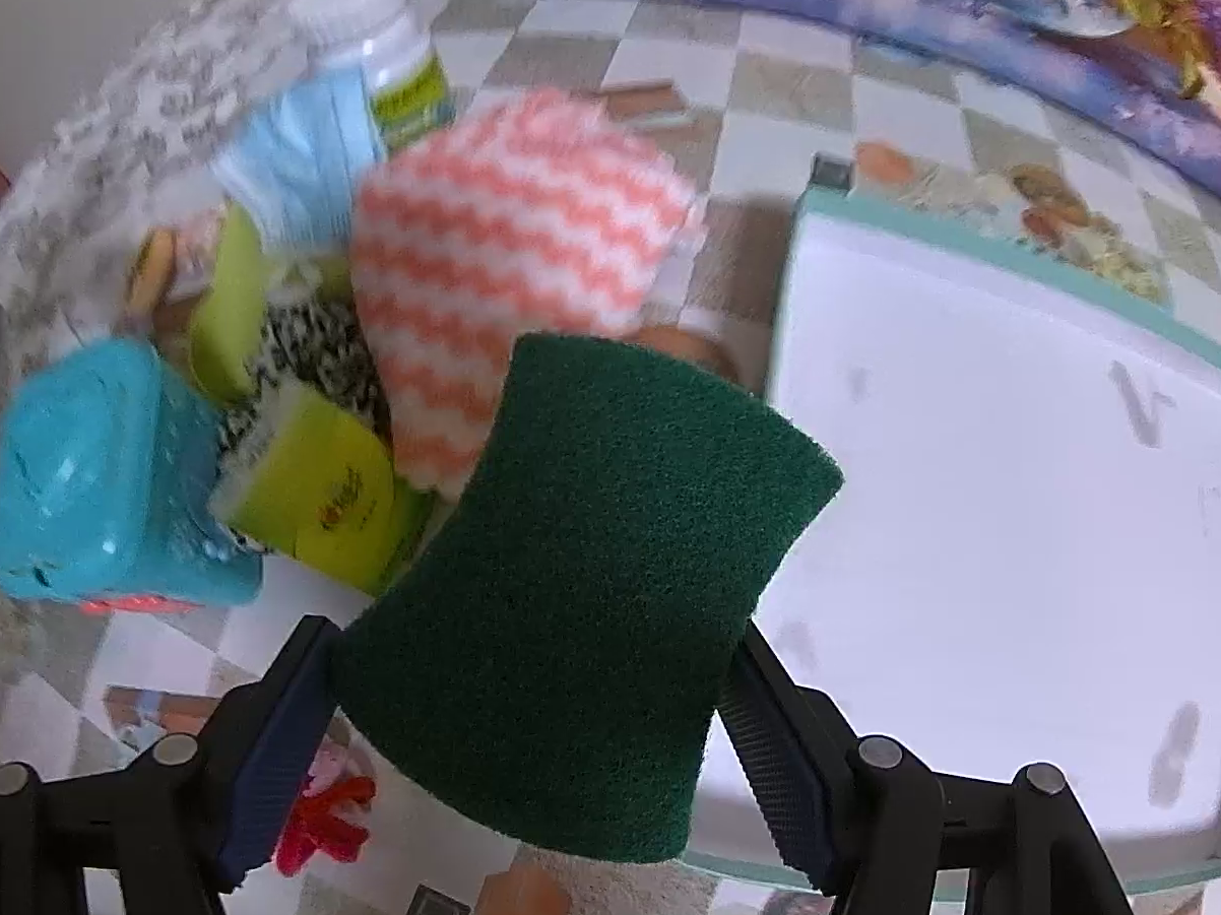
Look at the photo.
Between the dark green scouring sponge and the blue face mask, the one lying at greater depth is the blue face mask.
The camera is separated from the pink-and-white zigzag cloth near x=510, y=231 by seven inches.
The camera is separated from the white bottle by eight inches.
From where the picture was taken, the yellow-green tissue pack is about seven inches away.
